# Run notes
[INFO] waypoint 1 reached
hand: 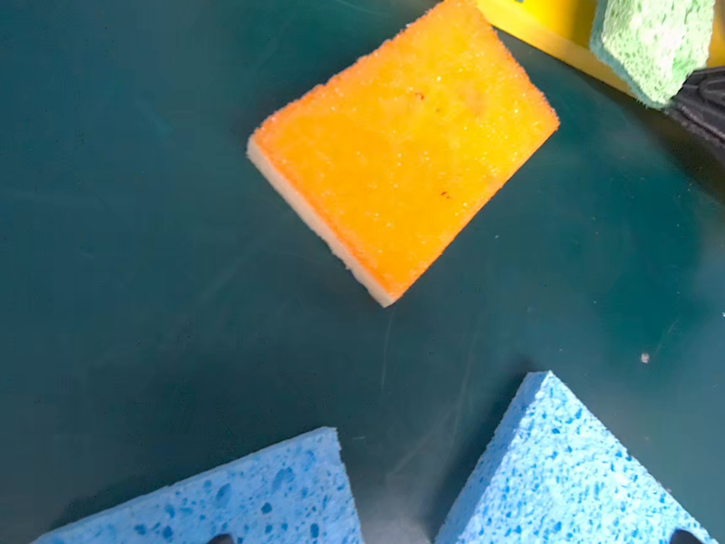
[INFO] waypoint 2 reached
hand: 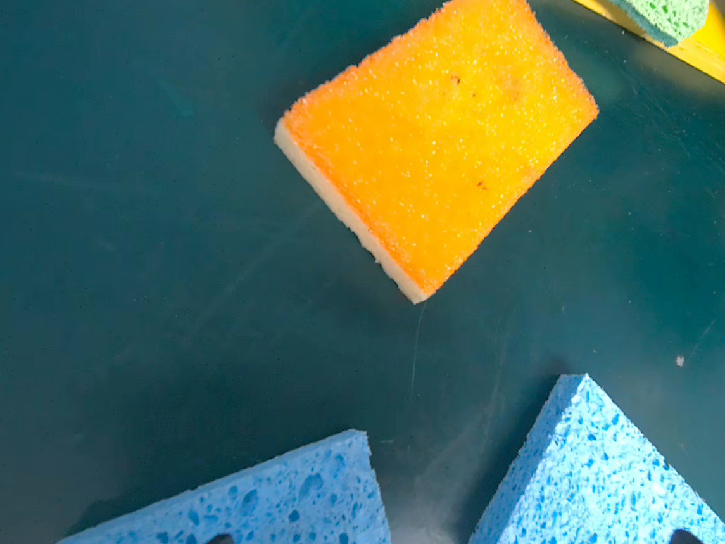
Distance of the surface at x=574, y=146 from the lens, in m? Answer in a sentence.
The distance between the camera and the surface at x=574, y=146 comes out to 0.19 m.
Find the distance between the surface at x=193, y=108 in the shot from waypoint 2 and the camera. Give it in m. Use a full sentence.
Measured from the camera, the surface at x=193, y=108 in the shot from waypoint 2 is 0.15 m away.
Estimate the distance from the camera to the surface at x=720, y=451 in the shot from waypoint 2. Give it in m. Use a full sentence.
By my estimate, the surface at x=720, y=451 in the shot from waypoint 2 is 0.17 m from the camera.
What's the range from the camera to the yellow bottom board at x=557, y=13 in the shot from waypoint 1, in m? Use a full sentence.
From the lens, the yellow bottom board at x=557, y=13 in the shot from waypoint 1 is about 0.21 m away.
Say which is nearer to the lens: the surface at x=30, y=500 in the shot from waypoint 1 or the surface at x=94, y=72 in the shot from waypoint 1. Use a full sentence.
Comparing the surface at x=30, y=500 in the shot from waypoint 1 with the surface at x=94, y=72 in the shot from waypoint 1, the nearer to the camera is the surface at x=30, y=500 in the shot from waypoint 1.
